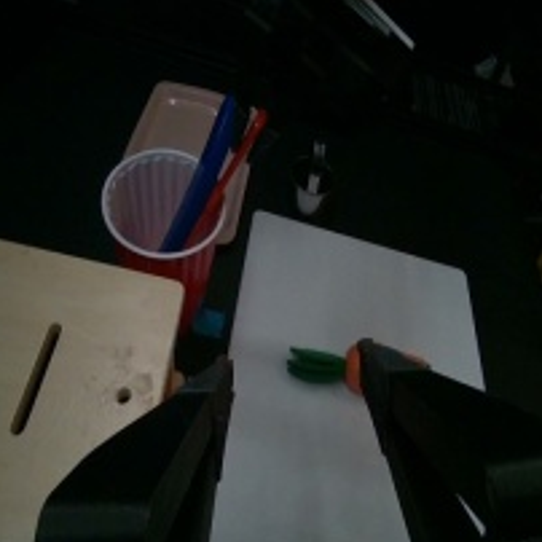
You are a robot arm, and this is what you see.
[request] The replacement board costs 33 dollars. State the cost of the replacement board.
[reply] 33 dollars
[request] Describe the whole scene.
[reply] A dimly lit dark surface holds a white board with an orange, carrot-like object with a green top lying on it, between two dark gripper fingers. To the left are a light wooden board with a slot and a hole, and a red and white cup holding a blue item and a red item. A pinkish tray sits behind the cup, and a small dark container stands nearby.
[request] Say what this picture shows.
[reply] It shows a dark gripper over a white board with a carrot-like object on it, next to a wooden board and a cup holding long, thin items.
[request] Compared with the spot at column 237, row 446, is the spot at column 366, row 181 closer to the camera? True or false?
[reply] false
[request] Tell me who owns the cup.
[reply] The photo can't tell me who owns the cup.
[request] Is the white cutting board at pixel column 350, row 492 or the spot at column 6, row 178 the nearer one?
[reply] the white cutting board at pixel column 350, row 492
